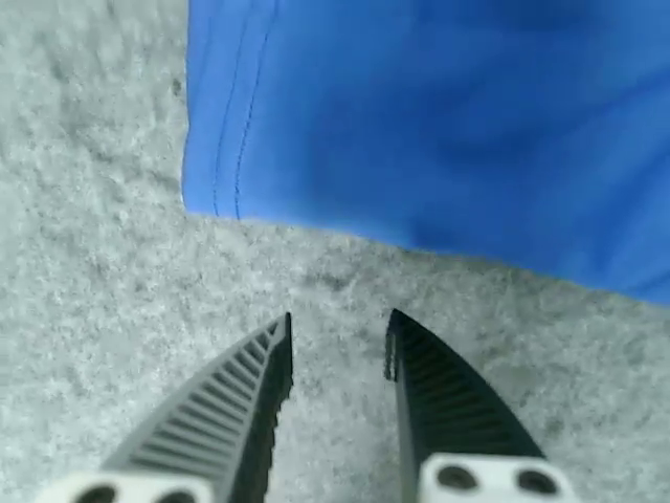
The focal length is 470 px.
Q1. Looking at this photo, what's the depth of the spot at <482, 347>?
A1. 0.186 m.

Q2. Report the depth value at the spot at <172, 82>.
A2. 0.151 m.

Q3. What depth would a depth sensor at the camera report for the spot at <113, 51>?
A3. 0.148 m.

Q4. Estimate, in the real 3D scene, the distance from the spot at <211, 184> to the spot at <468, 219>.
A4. 0.090 m.

